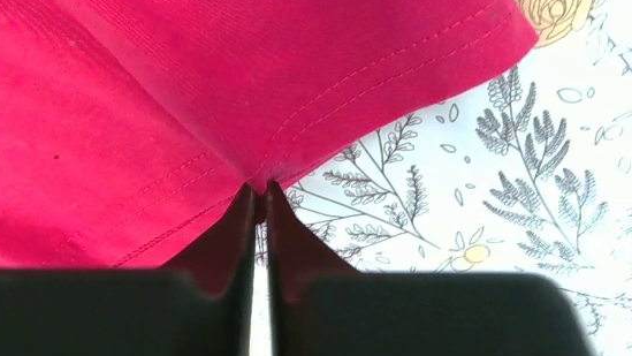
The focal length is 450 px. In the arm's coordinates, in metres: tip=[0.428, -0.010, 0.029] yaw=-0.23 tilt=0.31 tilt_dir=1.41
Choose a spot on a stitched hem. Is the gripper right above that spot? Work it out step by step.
Stitched hem: at (379, 76)
Spot straight below the gripper: (260, 174)
Gap right in the image ≈ 0.037 m
Gap up in the image ≈ 0.035 m
Image right, in the arm's axes = (cos(yaw), sin(yaw)) = (cos(-0.23), sin(-0.23)) = (0.974, -0.228)
Image up, in the arm's axes = (-sin(yaw), cos(yaw)) = (0.228, 0.974)
Move = gap right × image right + gap up × image up = 0.037 × (0.974, -0.228) + 0.035 × (0.228, 0.974) = (0.044, 0.026) m
Target = tip + move = (0.428, -0.010) + (0.044, 0.026) = (0.472, 0.016) m
Length of the move = √(0.044² + 0.026²) = 0.051 m
Lined up (within 0.02 m)? 0.051 ≥ 0.02, so no
